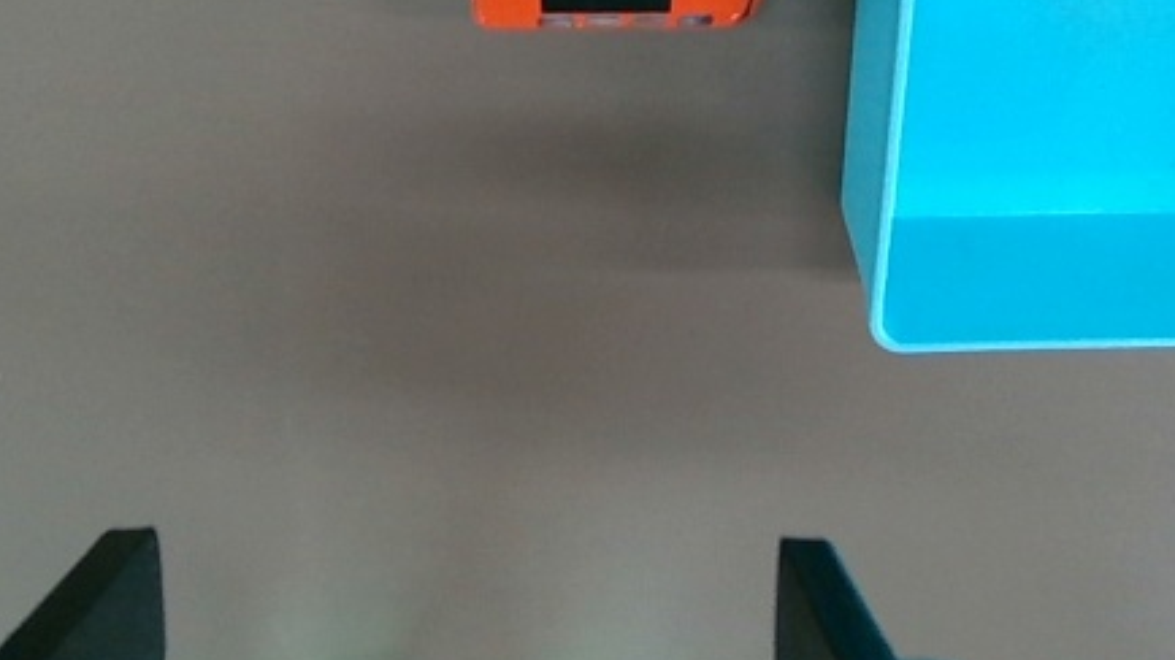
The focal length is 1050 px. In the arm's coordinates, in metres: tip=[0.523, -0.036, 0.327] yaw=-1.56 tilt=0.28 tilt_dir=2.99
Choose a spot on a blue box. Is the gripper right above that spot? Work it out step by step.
Blue box: at (1127, 98)
Going straight down, the gripper lands at: (547, 33)
Gap right in the image ≈ 0.264 m
Gap up in the image ≈ -0.030 m
Image right, in the arm's axes = (cos(yaw), sin(yaw)) = (cos(-1.56), sin(-1.56)) = (0.011, -1.000)
Image up, in the arm's axes = (-sin(yaw), cos(yaw)) = (1.000, 0.011)
Move = gap right × image right + gap up × image up = 0.264 × (0.011, -1.000) + (-0.030) × (1.000, 0.011) = (-0.027, -0.264) m
New position = tip + move = (0.523, -0.036) + (-0.027, -0.264) = (0.496, -0.300) m
Length of the move = √((-0.027)² + (-0.264)²) = 0.265 m
Lined up (within 0.02 m)? 0.265 ≥ 0.02, so no
